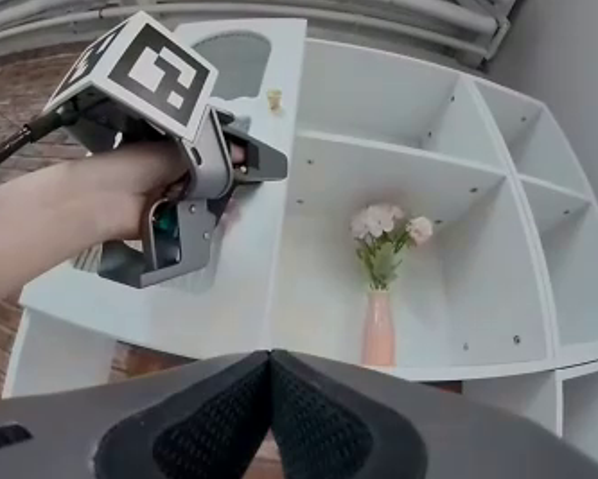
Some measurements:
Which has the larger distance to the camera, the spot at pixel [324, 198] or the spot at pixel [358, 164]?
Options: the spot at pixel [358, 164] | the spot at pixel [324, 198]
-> the spot at pixel [324, 198]
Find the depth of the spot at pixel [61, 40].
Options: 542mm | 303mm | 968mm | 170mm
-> 968mm
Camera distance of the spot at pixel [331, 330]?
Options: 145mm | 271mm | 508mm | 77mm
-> 508mm
